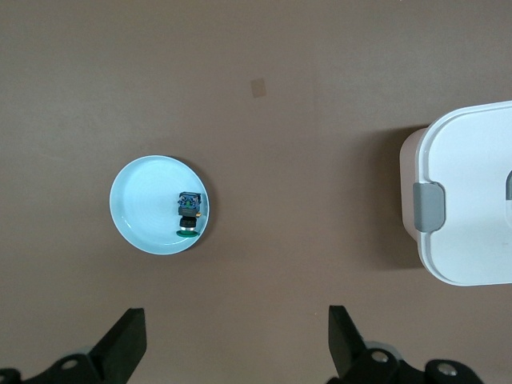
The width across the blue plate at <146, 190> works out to 7 inches.
